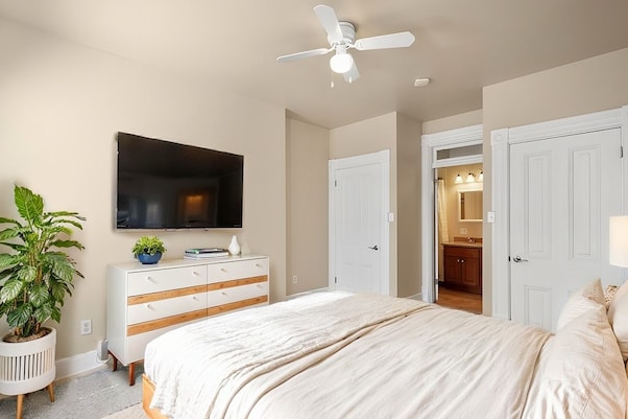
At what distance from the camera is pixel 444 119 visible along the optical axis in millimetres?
4568

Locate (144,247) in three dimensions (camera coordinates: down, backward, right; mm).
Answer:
(303, -2627, -1377)

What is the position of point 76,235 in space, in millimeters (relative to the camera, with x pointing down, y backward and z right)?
(206, -2571, -1893)

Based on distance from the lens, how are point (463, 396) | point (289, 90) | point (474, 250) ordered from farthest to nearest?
point (474, 250) → point (289, 90) → point (463, 396)

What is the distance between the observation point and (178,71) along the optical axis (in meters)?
3.08

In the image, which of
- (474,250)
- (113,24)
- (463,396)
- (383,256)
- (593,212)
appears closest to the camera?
(463,396)

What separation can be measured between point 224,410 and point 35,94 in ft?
8.72

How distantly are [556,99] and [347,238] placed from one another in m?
2.95

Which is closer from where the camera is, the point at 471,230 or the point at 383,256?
the point at 383,256

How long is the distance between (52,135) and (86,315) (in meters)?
1.43

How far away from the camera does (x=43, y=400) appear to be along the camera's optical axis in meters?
2.17

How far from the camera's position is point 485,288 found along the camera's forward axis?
139 inches

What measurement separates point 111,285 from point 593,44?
4.36m

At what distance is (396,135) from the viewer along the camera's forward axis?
4359 millimetres

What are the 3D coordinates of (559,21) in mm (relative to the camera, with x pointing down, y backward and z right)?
(-1342, -2348, 1754)

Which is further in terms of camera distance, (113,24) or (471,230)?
(471,230)

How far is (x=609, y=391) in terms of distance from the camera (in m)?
0.91

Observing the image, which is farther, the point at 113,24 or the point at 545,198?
the point at 545,198

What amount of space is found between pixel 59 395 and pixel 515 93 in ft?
15.3

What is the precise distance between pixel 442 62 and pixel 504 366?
2.59 m

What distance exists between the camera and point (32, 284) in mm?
2058

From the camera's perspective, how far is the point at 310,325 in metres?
1.74

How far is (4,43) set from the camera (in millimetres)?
2261
